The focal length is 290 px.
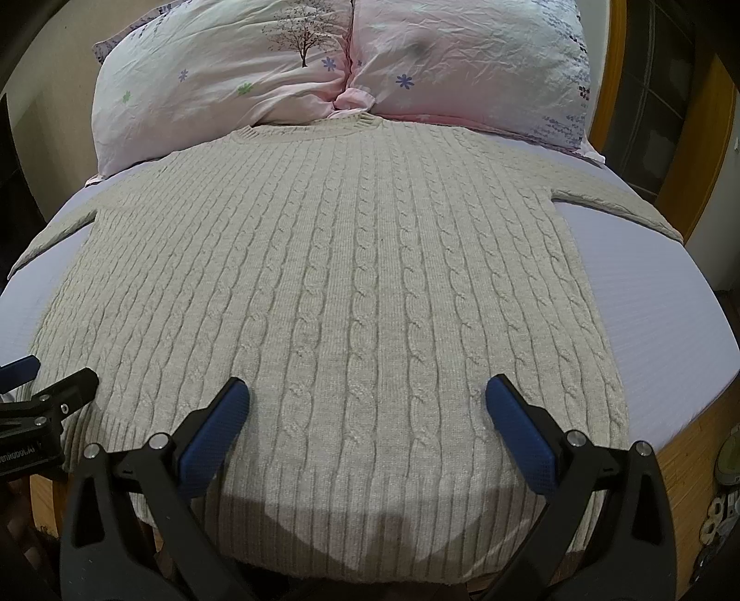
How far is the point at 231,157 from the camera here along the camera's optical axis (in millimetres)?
287

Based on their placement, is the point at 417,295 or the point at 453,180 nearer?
the point at 417,295

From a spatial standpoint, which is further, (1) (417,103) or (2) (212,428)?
(1) (417,103)

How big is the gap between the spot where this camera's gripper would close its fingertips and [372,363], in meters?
0.015

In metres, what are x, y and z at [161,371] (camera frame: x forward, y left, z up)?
(0.133, 0.115, -0.036)

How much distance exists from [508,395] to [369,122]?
15.27 inches

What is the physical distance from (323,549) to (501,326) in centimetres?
14.7

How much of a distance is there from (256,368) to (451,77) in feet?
1.589

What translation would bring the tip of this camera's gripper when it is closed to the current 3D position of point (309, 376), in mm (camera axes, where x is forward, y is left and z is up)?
(6, 26, 4)

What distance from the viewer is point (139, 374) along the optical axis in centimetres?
13.0

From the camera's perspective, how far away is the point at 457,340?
5.77 inches

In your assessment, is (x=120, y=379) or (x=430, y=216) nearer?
(x=120, y=379)

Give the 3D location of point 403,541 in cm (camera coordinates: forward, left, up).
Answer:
(8.9, -1.7, -9.6)

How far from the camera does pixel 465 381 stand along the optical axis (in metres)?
0.132

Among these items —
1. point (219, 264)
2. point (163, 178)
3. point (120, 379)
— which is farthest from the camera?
point (163, 178)

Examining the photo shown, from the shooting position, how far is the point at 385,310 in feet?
0.517

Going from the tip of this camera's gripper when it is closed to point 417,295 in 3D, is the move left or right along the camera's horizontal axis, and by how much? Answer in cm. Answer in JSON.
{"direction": "right", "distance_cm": 3.2}

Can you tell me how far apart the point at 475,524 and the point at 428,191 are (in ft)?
0.777

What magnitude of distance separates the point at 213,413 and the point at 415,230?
0.558ft

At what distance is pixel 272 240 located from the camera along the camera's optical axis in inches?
7.62

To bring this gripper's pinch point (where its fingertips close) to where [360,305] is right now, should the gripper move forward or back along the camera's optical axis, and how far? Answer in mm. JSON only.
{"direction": "forward", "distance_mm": 30}

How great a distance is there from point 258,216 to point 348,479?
0.196 m

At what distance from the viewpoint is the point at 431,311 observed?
0.517 feet

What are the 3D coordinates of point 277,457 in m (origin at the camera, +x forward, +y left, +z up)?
(0.111, 0.037, -0.066)

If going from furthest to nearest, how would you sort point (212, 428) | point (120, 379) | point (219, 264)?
point (219, 264) > point (120, 379) > point (212, 428)

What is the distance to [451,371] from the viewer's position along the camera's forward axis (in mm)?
136

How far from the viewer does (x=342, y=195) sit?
8.79 inches
